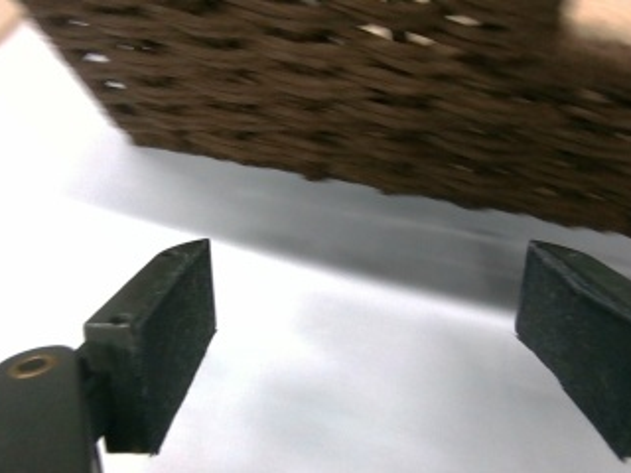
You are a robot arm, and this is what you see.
Camera distance of the spot at pixel 12,38 (m)?
Answer: 0.230 m
What distance separates the spot at pixel 271,219 from the spot at pixel 539,379 (m)?
Answer: 0.094 m
Range to the spot at pixel 288,73 (m)?
Answer: 0.120 m
Depth check: which is nearer the camera, the spot at pixel 539,379 or the spot at pixel 247,227?
Answer: the spot at pixel 539,379
Which is nearest the camera out of the spot at pixel 302,395 and the spot at pixel 271,219?
Answer: the spot at pixel 302,395
